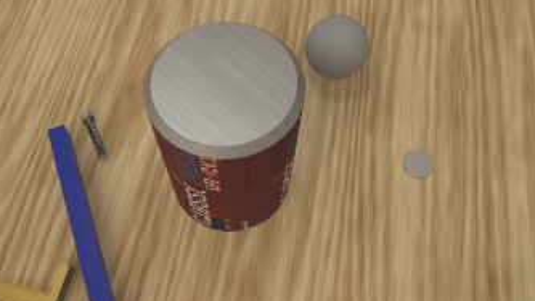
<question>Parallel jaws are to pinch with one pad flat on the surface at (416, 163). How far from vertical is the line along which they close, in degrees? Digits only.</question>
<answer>0</answer>
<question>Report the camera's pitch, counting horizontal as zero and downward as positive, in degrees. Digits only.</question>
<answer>63</answer>
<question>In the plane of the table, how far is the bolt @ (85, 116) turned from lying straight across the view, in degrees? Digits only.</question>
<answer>63</answer>
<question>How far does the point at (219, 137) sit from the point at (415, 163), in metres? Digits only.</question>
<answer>0.166</answer>
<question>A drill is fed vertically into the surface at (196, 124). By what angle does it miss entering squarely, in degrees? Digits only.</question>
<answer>0</answer>
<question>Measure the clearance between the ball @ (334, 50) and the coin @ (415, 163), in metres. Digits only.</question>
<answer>0.063</answer>
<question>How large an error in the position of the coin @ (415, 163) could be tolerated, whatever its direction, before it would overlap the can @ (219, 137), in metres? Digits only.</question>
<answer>0.074</answer>
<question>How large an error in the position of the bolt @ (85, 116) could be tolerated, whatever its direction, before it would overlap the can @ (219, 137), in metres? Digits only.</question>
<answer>0.044</answer>
